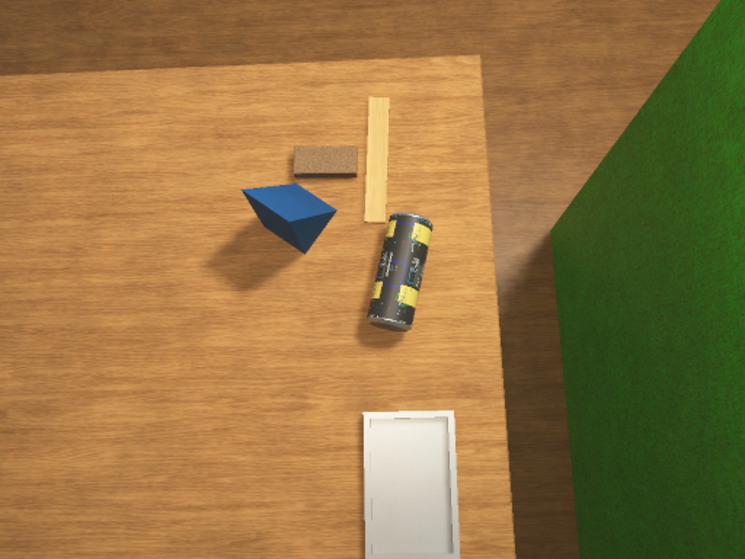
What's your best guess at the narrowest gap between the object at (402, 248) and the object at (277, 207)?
~7.0 centimeters
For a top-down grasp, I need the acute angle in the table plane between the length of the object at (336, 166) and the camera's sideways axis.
~0 deg
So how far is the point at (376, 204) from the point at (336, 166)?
~6.7 centimeters
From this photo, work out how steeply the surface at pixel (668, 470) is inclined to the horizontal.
~90 deg
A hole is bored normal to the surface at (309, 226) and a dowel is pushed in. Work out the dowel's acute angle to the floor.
~0 deg
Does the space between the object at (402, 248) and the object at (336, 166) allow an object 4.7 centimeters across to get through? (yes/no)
yes
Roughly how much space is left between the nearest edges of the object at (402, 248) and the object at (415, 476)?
~9.1 centimeters
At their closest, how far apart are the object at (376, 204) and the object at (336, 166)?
~1.1 centimeters
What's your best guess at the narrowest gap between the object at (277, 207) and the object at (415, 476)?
~20.4 centimeters
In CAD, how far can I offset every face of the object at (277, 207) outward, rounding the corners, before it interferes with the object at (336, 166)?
~0.6 centimeters
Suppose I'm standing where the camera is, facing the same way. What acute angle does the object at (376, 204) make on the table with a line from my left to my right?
~88 deg
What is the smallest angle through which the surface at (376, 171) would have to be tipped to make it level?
~0 deg
